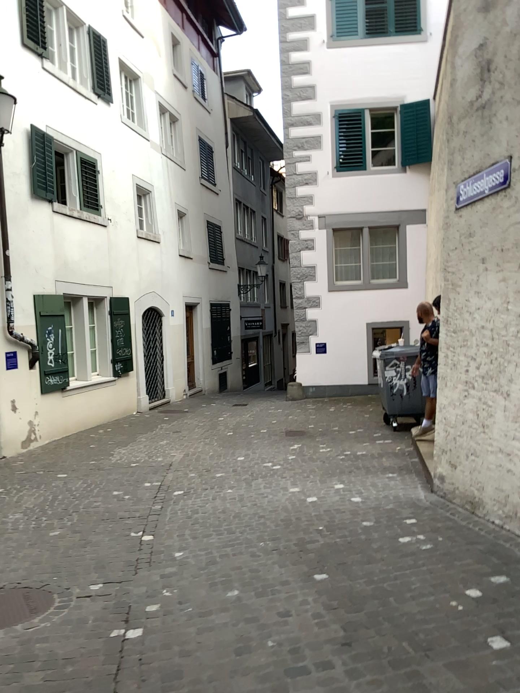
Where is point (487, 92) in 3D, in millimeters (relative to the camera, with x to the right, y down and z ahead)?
(1789, -1932, 4496)

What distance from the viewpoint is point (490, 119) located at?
447cm

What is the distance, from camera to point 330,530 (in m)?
4.64

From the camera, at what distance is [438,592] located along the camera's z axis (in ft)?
10.8

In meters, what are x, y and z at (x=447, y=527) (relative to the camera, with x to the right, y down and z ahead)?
(1.46, 1.47, 4.48)

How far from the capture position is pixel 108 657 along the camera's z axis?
9.34 feet

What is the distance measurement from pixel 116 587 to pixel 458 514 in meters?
2.78

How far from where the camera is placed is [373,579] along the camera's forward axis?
3.57 m

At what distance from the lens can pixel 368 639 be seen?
282 centimetres

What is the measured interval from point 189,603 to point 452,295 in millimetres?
3166

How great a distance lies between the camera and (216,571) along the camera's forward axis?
3928 mm

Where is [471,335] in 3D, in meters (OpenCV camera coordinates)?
(1.72, -0.03, 4.66)

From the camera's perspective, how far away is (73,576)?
156 inches

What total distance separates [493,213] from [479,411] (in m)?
1.53

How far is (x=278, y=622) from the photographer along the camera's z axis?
307 centimetres
